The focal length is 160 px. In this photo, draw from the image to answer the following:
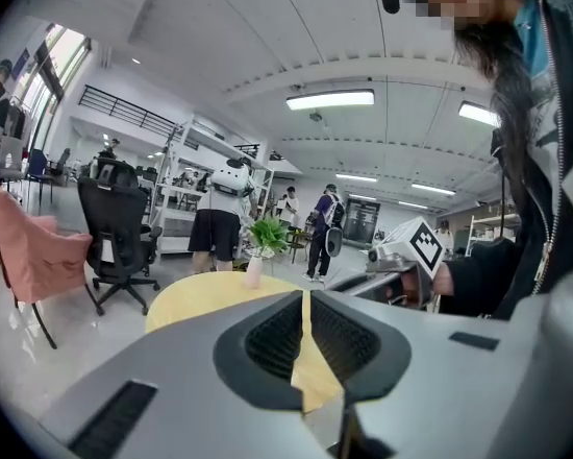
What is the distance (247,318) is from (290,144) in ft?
14.629

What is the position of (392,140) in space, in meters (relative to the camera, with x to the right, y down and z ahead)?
(2.084, -1.755, 2.430)

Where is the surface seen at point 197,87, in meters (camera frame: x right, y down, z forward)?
(-1.715, -2.551, 2.052)

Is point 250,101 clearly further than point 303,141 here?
No

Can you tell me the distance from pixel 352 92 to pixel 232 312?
2.149 metres

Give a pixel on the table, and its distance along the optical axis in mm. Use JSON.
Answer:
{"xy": [190, 298], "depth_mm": 441}

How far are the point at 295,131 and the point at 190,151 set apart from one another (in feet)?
15.179

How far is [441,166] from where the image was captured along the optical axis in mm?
2471

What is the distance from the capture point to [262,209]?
3.526 meters

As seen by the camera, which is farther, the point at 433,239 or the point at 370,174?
the point at 370,174

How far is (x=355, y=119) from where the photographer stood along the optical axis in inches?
87.33

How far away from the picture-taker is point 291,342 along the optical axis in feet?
0.293

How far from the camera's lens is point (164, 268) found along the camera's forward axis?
5.690 feet

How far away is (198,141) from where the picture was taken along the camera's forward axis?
2222mm

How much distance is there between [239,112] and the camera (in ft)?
8.810

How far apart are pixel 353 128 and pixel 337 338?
3395 mm

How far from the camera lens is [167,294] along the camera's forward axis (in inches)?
16.37

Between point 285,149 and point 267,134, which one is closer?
point 267,134
